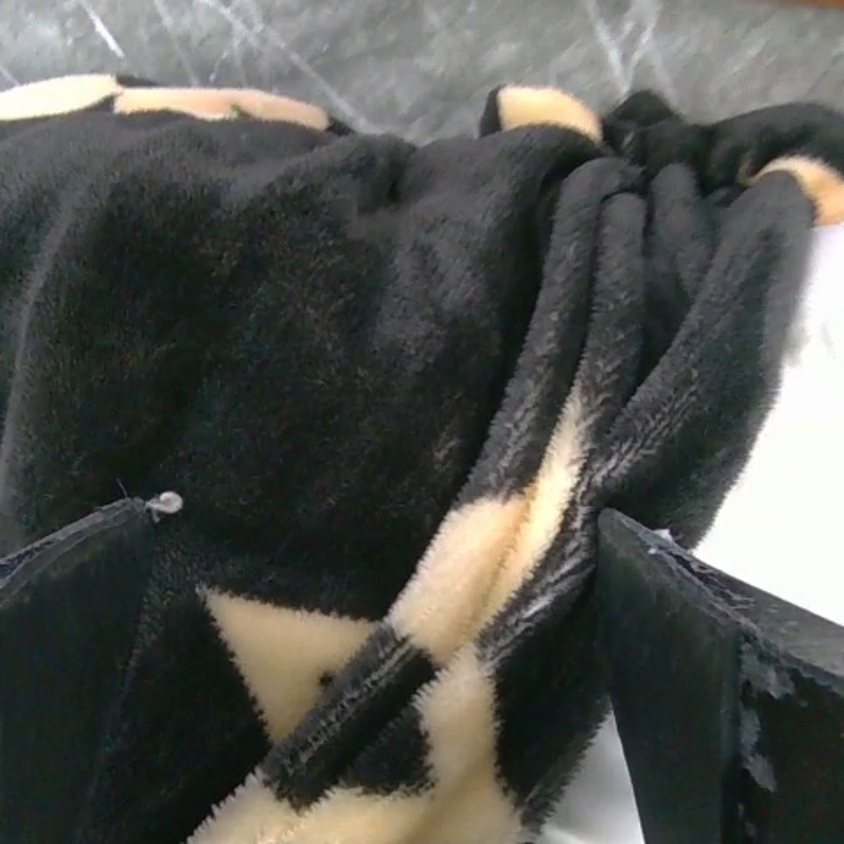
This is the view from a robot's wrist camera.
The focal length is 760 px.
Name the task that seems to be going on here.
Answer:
Handling or folding a soft cloth
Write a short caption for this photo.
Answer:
A gripper hovers over a bunched, fuzzy black cloth with cream patches.
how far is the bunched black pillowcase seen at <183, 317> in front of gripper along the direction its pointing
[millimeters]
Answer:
around 36 millimetres
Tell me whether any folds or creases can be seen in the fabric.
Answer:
Yes, the fabric has several folds running through it.
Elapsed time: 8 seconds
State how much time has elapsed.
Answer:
8 seconds have elapsed.
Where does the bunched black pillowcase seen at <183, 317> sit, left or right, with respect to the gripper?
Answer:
left
